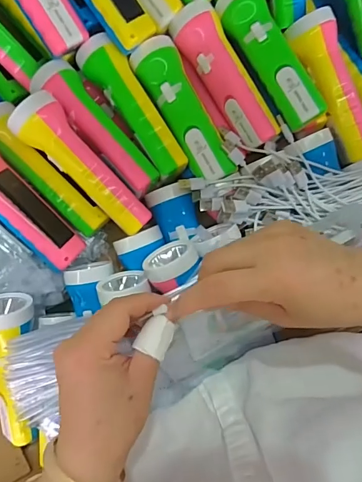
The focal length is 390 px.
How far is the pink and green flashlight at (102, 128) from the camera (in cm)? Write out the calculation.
Edge pixels: (39, 67), (157, 182)
Real span: about 17.5 cm
Span in the image = sqrt((157 - 39)^2 + (182 - 67)^2) = 165 px
Distance = focal length * real span / span in the image = 390 * 17.5 / 165 = 41.4 cm
